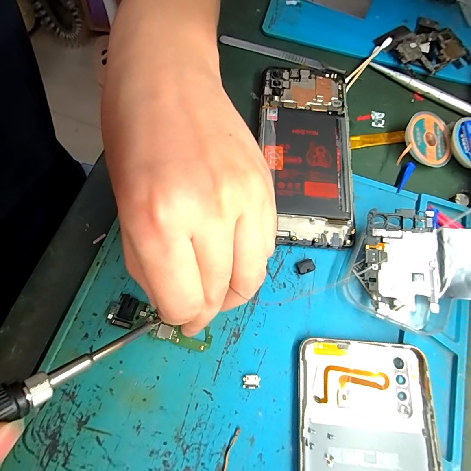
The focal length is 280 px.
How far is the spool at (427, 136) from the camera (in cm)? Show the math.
Edges: (425, 111), (425, 165)
Physical span parallel to the image plane ≈ 4.4 cm
Span in pixels = 165 - 111 = 54 px
Distance from the camera = focal length · physical span / span in pixels = 280 · 4.4 / 54 = 22.8 cm
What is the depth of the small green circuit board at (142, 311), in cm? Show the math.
Edges: (108, 306), (211, 339)
Physical span parallel to the image plane ≈ 6.9 cm
Span in pixels = √((211 - 108)² + (339 - 306)²) = 108 px
Distance from the camera = focal length · physical span / span in pixels = 280 · 6.9 / 108 = 17.9 cm
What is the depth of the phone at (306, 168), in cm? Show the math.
Edges: (300, 68), (310, 246)
Physical span parallel to the image plane ≈ 14.2 cm
Span in pixels = √((310 - 300)² + (246 - 68)²) = 178 px
Distance from the camera = focal length · physical span / span in pixels = 280 · 14.2 / 178 = 22.3 cm
